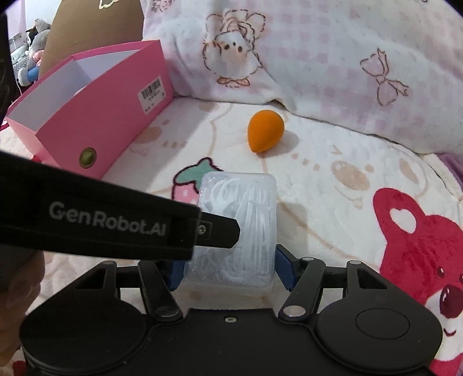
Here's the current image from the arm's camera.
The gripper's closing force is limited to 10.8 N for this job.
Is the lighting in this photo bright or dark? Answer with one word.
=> Bright
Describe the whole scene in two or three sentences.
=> A black gripper reaches over a pale fabric printed with bears, hearts and strawberries, with a whitish ribbed cylinder at its tip. An open pink box with a barcode label sits at the upper left, and a small rounded orange object lies on the fabric beyond the cylinder. Part of a hand shows at the left edge.
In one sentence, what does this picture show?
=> It shows a black gripper at a whitish ribbed cylinder on a printed fabric, with a pink box and a small orange object nearby.
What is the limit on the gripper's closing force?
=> 10.8 N
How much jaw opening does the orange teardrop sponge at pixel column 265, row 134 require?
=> About 3.5 centimetres.
